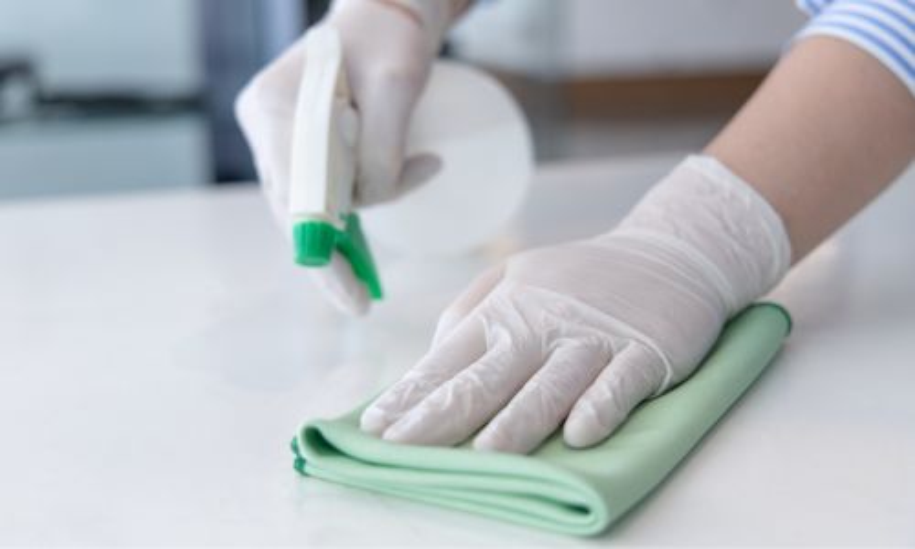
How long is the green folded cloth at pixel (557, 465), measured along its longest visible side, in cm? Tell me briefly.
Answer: 18.7 cm end to end.
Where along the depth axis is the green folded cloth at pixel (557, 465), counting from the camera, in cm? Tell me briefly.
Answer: Estimated at 67.6 cm.
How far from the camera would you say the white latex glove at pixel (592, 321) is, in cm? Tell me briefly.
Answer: Roughly 79.9 cm.
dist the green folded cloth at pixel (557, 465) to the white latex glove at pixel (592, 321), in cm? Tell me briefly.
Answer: Roughly 13.4 cm.
